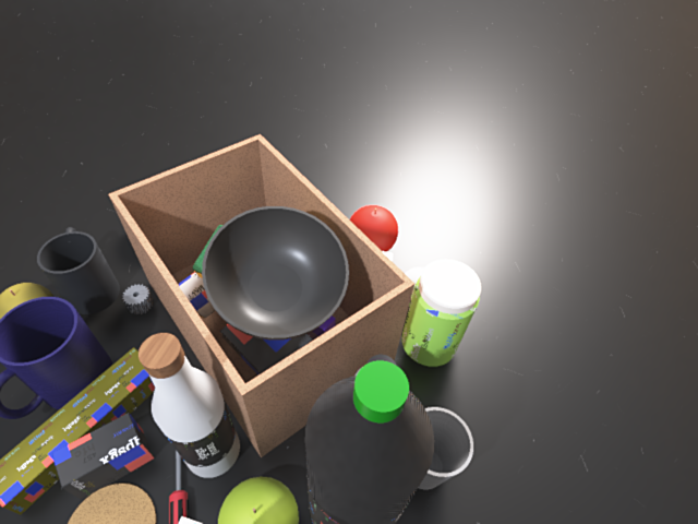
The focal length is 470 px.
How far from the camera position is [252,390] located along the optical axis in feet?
1.333

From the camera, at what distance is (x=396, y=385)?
0.860 ft

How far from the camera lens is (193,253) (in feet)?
2.236

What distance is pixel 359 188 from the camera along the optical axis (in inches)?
32.28

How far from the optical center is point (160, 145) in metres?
0.865

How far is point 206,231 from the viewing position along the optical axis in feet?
2.197

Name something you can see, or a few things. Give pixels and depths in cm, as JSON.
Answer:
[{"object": "mug", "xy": [81, 282], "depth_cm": 58.9}, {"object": "box", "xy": [69, 427], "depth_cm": 50.6}]

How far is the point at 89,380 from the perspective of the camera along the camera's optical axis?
0.540m

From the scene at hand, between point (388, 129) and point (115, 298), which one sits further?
point (388, 129)

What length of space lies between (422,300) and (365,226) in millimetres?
182

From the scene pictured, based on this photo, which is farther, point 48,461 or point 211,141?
point 211,141

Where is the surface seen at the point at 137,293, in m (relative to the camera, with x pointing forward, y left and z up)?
(0.636, 0.283, -0.042)

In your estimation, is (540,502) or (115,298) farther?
(115,298)

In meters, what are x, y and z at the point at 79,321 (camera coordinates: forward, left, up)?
(0.506, 0.288, -0.063)

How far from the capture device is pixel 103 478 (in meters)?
0.490

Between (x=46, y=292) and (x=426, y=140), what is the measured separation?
0.677 meters

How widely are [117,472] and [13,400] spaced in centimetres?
17.3

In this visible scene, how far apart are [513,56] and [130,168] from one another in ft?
2.952
